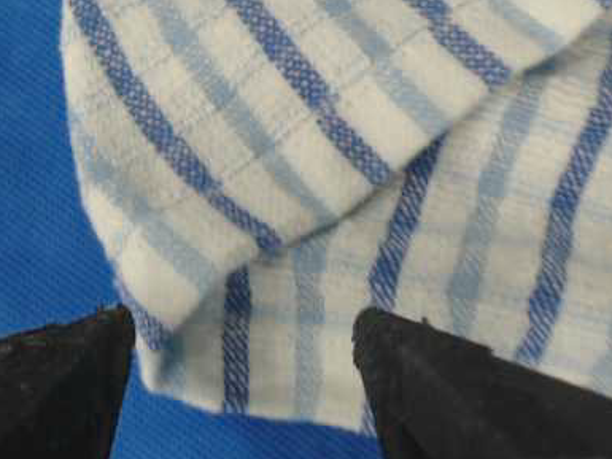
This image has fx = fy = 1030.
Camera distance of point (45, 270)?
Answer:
About 19.5 centimeters.
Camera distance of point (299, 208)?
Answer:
About 19.1 centimeters.
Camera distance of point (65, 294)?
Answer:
About 19.5 centimeters.
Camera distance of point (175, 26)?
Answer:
About 19.5 centimeters.
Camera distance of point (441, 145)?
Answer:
About 19.5 centimeters.
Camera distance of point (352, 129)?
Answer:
About 19.1 centimeters.
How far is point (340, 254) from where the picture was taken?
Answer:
About 19.3 centimeters.
